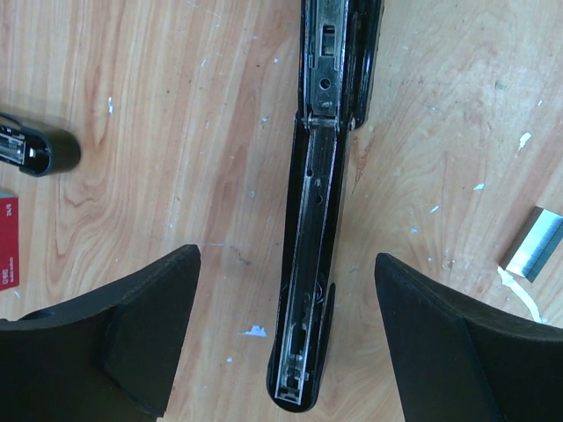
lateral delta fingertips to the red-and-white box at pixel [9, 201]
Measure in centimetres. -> Left 19.1 cm
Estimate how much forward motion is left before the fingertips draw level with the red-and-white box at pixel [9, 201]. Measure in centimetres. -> About 7.0 cm
